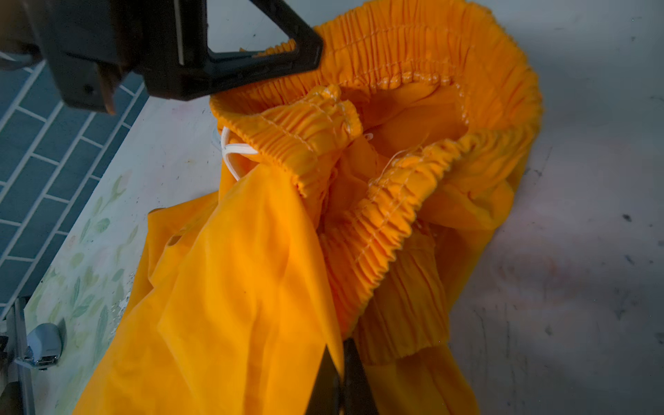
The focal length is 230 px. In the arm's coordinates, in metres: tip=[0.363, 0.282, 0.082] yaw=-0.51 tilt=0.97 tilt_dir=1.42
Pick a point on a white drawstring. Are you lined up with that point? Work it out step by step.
White drawstring: pixel (241, 149)
Where the gripper would land if lowered straight down: (334, 348)
Offset right in the image ~ -0.045 m
Offset up in the image ~ 0.091 m
Image right, in the arm's axes = (cos(yaw), sin(yaw)) = (cos(-0.51), sin(-0.51)) = (0.873, -0.488)
Image up, in the arm's axes = (-sin(yaw), cos(yaw)) = (0.488, 0.873)
Move = offset right * image right + offset up * image up = -0.045 * (0.873, -0.488) + 0.091 * (0.488, 0.873) = (0.005, 0.101) m
Goal = tip + move = (0.363, 0.282) + (0.005, 0.101) = (0.368, 0.383) m
Length of the move = sqrt(0.005**2 + 0.101**2) = 0.101 m
Lined up (within 0.02 m)? 0.101 >= 0.02, so no
